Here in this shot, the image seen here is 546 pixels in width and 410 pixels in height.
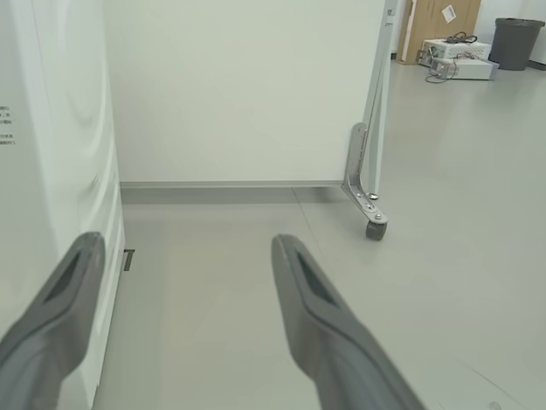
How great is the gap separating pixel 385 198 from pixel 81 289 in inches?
48.23

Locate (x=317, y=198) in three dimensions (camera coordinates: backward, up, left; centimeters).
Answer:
(-122.1, 1.7, -11.3)

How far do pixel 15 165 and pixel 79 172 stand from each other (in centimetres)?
14.0

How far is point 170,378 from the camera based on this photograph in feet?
2.100

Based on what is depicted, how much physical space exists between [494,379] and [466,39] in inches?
112.04

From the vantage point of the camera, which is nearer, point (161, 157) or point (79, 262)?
point (79, 262)

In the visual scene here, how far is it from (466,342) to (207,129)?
65.8 centimetres

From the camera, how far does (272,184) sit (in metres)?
1.135

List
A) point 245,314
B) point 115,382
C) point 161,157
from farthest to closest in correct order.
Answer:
point 161,157
point 245,314
point 115,382

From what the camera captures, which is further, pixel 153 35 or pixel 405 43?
pixel 405 43

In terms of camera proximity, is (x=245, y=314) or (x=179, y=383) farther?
(x=245, y=314)

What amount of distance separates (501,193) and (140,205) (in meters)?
0.985

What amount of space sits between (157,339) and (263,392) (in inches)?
7.48

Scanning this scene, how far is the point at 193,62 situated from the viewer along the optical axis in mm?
941

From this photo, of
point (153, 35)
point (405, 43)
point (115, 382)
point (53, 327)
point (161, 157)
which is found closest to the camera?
point (53, 327)

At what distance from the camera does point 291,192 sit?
1.244 metres

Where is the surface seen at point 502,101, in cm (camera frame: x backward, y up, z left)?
(-227.7, 48.1, -104.3)

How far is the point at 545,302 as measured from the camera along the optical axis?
36.35 inches

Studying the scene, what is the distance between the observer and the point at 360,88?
105.8 cm

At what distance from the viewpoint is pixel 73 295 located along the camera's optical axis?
0.075 metres

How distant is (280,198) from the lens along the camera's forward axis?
1.198m

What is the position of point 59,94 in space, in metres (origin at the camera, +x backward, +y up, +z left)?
(-0.406, 0.114, 0.215)

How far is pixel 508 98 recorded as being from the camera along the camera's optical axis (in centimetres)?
234.4
